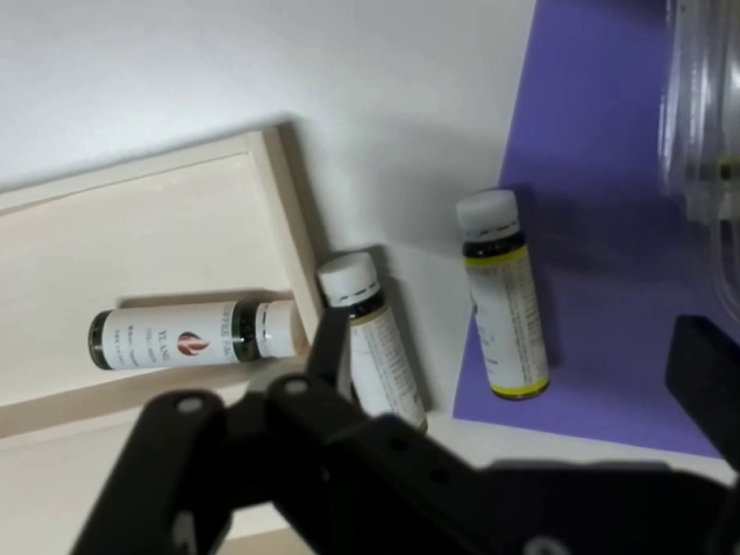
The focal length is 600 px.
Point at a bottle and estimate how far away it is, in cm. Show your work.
Position in the image: (498, 267)
Edges: (485, 191), (521, 399)
Apparent span = sqrt((521 - 485)^2 + (399 - 191)^2) = 211 px
Actual span ≈ 8.0 cm
Depth = focal length * actual span / apparent span = 600 * 8.0 / 211 = 22.7 cm
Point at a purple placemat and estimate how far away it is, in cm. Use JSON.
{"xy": [616, 261], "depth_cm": 23.5}
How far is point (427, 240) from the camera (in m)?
0.236
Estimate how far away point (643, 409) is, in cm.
25.4
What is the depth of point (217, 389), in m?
0.230
